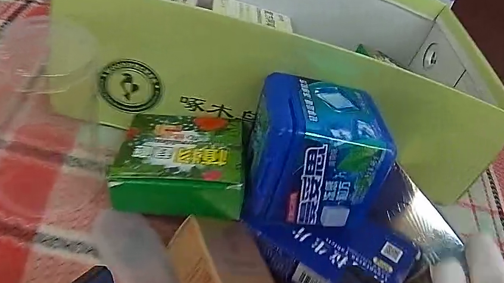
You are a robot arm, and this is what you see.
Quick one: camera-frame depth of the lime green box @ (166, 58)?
Around 21.1 cm.
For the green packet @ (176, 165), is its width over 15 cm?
No.
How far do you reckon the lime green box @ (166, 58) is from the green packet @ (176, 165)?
Around 5.4 cm.
